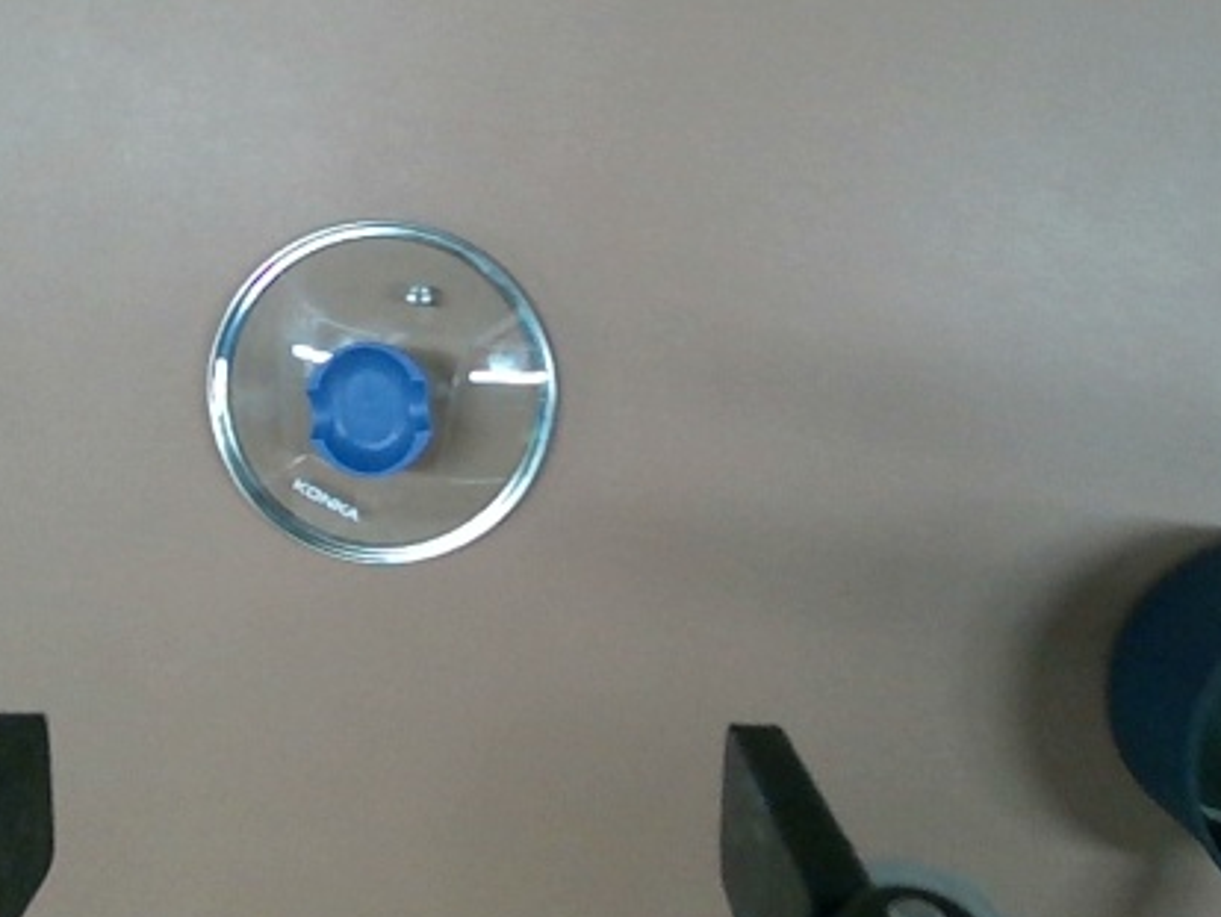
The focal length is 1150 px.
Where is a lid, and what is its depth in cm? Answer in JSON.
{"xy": [381, 367], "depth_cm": 52.1}
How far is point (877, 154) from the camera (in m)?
0.556
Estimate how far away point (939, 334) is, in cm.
56.4
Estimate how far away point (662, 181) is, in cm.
56.1
